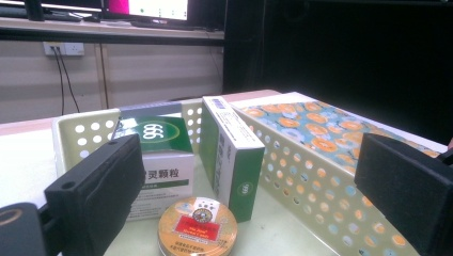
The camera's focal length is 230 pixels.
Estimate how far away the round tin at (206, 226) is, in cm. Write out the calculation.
Actual span ≈ 6.8 cm
Edge pixels: (159, 226), (236, 226)
Span in pixels = 236 − 159 = 77 px
Distance from the camera = focal length × actual span ÷ span in pixels = 230 × 6.8 ÷ 77 = 20.3 cm
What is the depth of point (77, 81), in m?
1.298
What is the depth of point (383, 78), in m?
0.877
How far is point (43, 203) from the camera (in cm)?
24.3
